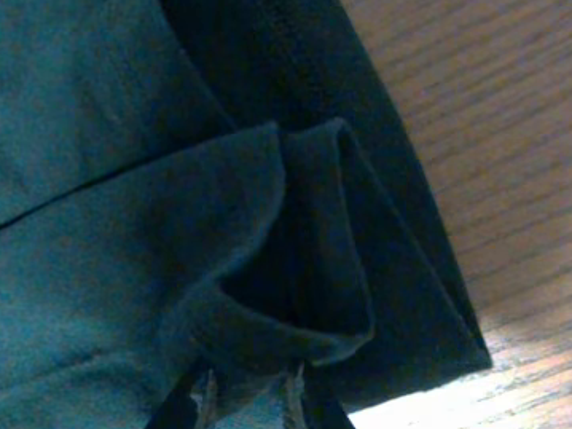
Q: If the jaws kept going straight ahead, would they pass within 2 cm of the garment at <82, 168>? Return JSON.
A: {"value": false}
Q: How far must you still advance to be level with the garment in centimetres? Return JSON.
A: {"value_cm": 3.8}
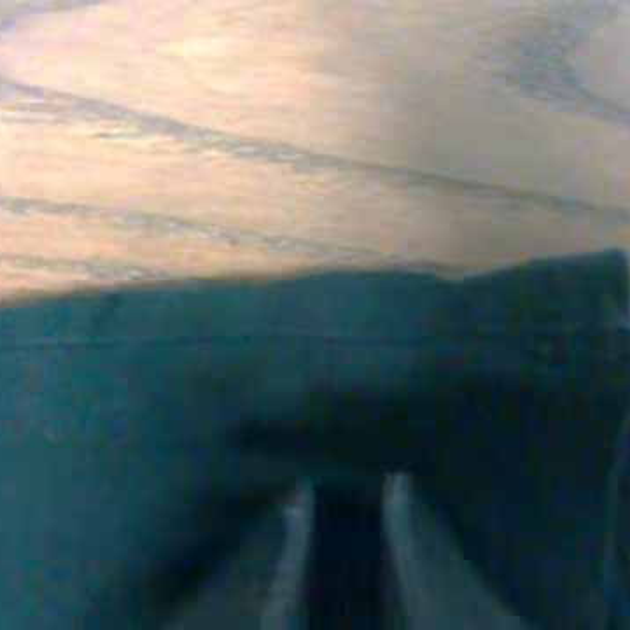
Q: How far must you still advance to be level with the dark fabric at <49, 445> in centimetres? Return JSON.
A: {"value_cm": 0.6}
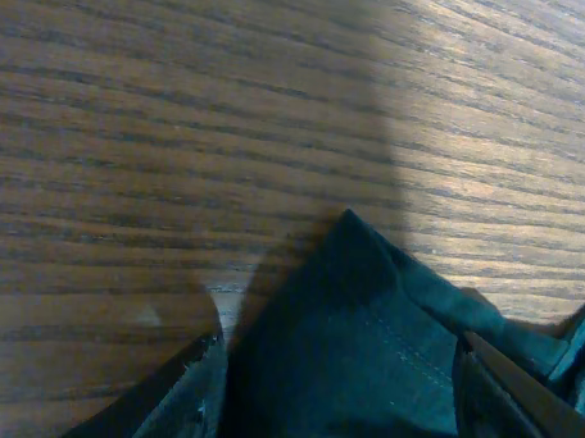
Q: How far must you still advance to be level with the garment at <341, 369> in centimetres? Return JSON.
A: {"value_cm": 1.1}
